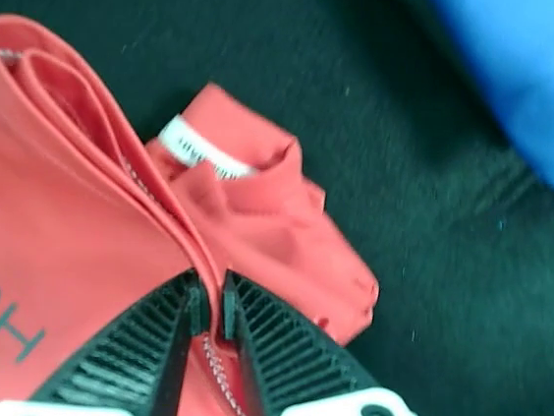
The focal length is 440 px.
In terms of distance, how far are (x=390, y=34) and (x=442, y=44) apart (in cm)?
2.5

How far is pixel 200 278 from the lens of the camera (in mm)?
127

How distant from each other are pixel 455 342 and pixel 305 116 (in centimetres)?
12.4

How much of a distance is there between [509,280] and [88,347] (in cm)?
17.5

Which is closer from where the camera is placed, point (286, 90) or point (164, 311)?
point (164, 311)

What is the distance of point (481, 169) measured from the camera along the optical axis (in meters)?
0.204

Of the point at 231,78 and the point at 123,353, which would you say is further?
the point at 231,78

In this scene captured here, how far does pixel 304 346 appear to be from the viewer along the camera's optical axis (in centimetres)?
9.7

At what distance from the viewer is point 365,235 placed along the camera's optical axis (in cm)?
20.7

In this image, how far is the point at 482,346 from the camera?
0.194 metres

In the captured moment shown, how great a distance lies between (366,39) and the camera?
0.730ft

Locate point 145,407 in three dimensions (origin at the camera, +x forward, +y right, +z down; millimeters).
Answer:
(79, -24, 36)

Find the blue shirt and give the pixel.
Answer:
[520,68]

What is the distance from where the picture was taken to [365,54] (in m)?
0.221

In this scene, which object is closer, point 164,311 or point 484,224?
point 164,311

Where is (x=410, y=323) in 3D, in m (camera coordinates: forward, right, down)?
(0.198, 0.059, 0.051)

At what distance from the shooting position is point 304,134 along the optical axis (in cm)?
22.0

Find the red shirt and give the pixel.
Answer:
(68, 235)

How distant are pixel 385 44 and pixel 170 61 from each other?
4.40 inches
